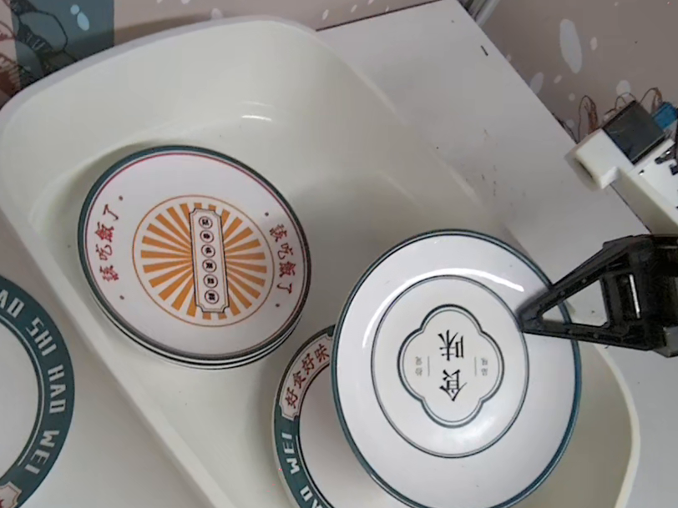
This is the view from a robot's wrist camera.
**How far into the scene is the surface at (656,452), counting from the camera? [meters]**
0.573

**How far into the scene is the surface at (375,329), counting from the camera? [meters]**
0.379

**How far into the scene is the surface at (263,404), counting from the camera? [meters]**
0.418

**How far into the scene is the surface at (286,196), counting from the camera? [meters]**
0.532

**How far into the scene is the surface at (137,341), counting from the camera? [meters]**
0.370

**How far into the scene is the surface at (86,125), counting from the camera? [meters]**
0.418

